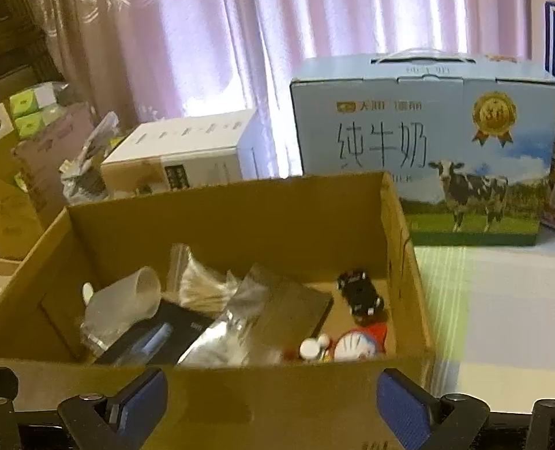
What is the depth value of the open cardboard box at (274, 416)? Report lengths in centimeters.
23.9 cm
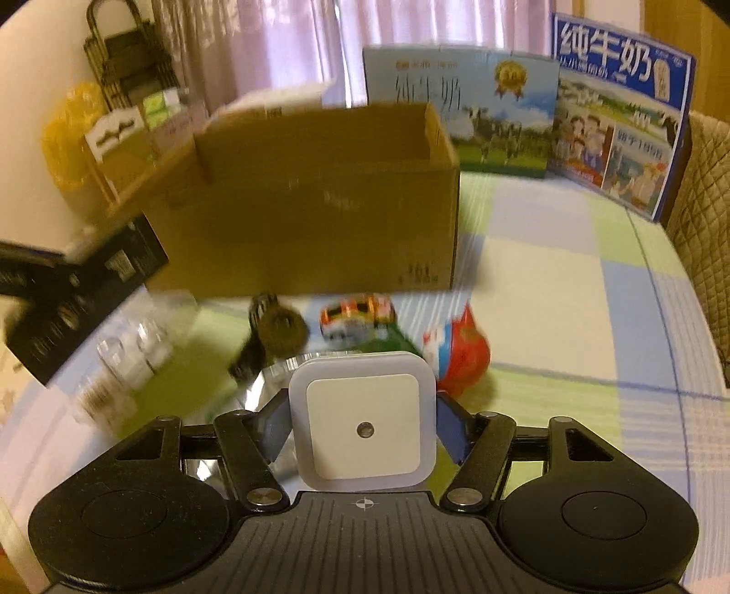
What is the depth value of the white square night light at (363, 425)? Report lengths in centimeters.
12.1 cm
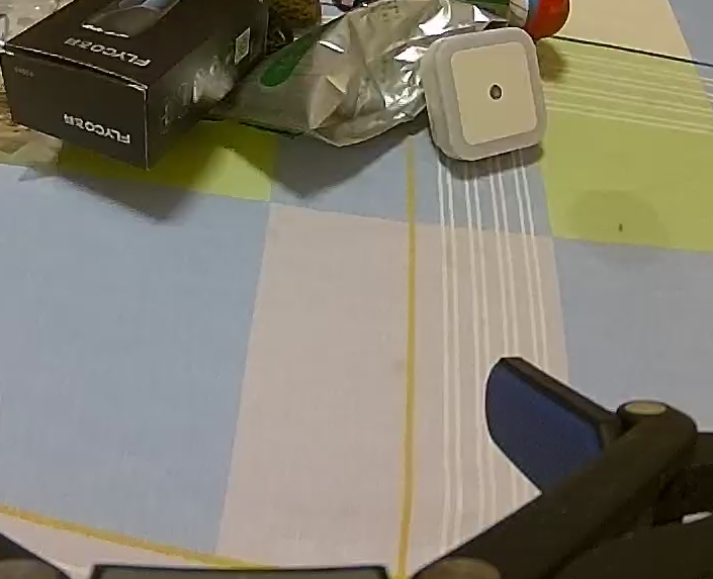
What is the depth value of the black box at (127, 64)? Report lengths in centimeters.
29.1 cm
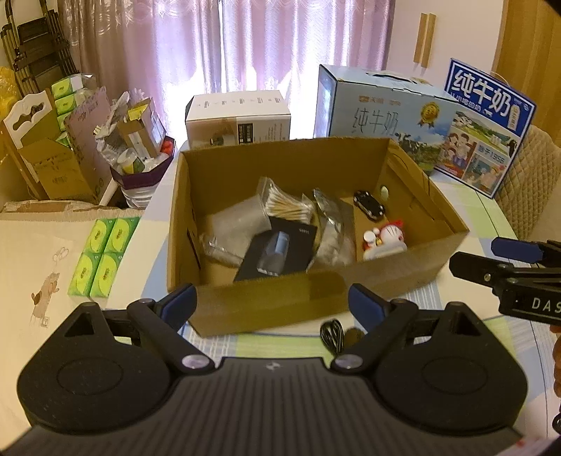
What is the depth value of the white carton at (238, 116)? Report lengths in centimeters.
40.5 cm
